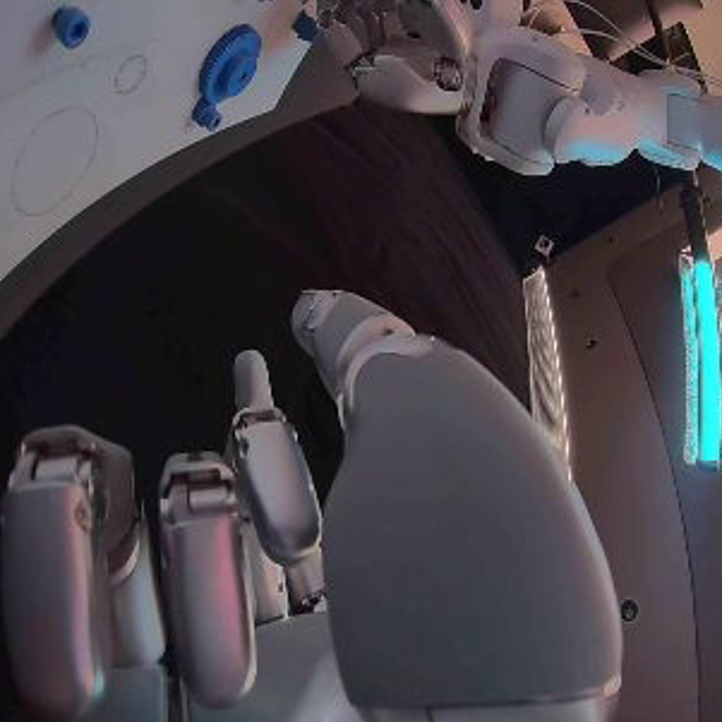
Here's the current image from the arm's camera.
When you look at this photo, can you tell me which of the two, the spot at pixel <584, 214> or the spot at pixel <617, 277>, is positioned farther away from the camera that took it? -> spot at pixel <584, 214>
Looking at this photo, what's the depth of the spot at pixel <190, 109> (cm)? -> 22.7
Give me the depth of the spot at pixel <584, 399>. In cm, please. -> 182.2
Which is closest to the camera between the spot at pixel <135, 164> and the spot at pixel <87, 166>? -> spot at pixel <87, 166>
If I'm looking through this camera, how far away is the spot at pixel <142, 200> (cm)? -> 28.2
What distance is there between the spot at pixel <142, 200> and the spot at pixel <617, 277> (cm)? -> 296.4
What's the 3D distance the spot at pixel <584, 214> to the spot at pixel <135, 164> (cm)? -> 340.9
